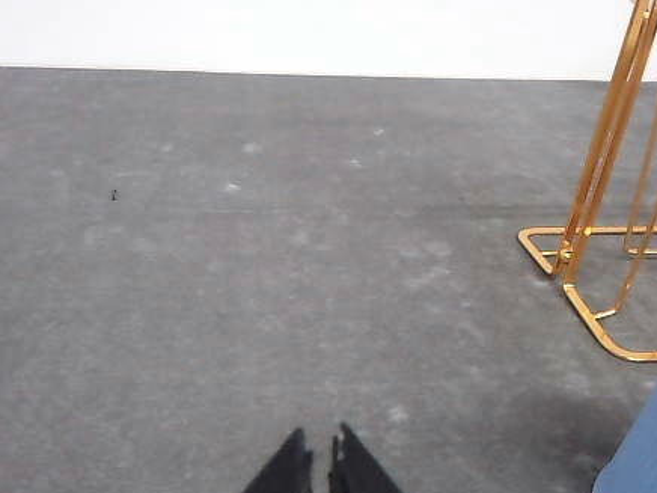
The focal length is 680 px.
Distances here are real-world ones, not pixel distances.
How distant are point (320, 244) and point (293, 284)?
4.7 cm

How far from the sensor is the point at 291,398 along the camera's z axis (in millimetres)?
293

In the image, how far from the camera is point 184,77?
67.7cm

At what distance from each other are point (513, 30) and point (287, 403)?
1.809 feet

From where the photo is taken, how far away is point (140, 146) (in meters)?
0.521

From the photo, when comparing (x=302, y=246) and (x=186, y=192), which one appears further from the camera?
(x=186, y=192)

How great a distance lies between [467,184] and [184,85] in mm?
304

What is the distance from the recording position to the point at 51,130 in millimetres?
536

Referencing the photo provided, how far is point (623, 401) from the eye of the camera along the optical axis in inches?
12.10

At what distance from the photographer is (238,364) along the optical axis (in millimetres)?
310

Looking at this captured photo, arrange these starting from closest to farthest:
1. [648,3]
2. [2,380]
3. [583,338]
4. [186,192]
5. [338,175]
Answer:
[2,380] < [648,3] < [583,338] < [186,192] < [338,175]

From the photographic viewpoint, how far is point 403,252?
1.344 ft

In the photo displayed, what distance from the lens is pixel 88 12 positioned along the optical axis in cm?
65.2

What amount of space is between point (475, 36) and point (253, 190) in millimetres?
360

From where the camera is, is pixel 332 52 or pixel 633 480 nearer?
pixel 633 480

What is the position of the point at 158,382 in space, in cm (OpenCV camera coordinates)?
(-7.4, 5.9, 29.6)

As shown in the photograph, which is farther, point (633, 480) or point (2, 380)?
point (2, 380)

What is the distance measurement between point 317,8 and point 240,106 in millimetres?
140

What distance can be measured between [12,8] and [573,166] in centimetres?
51.4

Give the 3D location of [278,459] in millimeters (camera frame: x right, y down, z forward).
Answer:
(-8, 34, 109)

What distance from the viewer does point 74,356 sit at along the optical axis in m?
0.307

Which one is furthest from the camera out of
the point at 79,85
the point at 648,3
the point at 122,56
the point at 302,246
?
the point at 122,56

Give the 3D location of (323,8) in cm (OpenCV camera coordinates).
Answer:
(-0.5, -23.0, 67.9)
